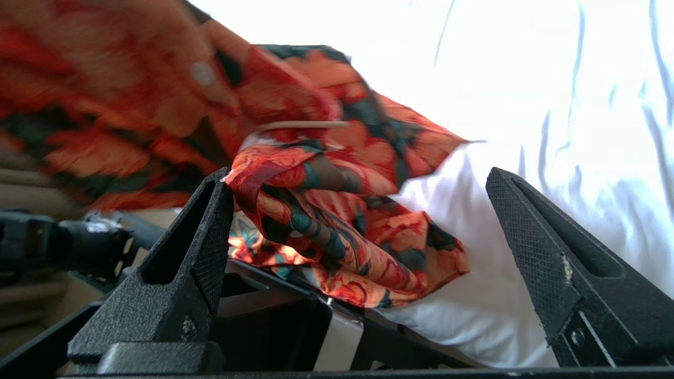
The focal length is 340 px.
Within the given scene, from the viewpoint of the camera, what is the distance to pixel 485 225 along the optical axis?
0.479m

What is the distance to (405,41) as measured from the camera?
0.556 metres

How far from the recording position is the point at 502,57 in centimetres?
50.5

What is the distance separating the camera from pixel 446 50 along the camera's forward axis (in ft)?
1.751

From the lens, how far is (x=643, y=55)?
44.8 centimetres

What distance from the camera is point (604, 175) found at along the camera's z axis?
44.2cm

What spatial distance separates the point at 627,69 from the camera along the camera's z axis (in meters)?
0.451

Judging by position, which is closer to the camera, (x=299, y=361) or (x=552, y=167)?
(x=552, y=167)

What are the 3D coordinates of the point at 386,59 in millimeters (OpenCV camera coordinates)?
(81, -213, 560)

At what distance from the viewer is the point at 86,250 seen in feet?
1.746

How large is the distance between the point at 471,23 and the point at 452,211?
293 millimetres

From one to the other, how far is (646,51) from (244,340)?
0.630 meters

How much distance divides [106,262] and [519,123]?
0.685m

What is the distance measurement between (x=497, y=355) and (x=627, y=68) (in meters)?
0.424

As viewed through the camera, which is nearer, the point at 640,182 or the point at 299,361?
the point at 640,182

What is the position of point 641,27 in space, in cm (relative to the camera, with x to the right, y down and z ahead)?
(40.6, -21.7, 45.4)

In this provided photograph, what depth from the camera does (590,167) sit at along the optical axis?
0.449m

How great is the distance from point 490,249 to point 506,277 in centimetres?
4.2

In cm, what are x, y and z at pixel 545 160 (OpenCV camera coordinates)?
(28.6, -4.1, 46.6)

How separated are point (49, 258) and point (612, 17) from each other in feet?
2.807
